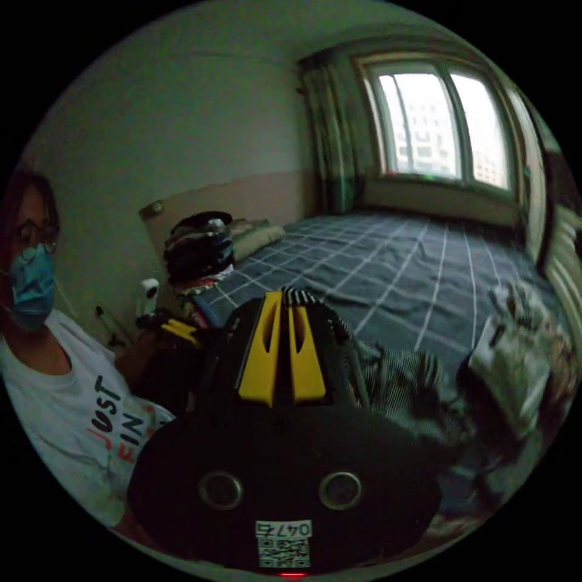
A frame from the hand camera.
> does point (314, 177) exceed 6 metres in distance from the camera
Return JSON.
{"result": false}
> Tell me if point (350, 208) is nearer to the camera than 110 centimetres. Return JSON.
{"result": false}
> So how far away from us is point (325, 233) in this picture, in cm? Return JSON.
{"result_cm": 181.0}
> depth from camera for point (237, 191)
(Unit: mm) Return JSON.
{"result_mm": 1863}
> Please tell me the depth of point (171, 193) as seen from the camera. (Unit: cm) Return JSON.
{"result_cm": 140.2}
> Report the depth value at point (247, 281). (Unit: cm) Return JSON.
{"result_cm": 125.4}
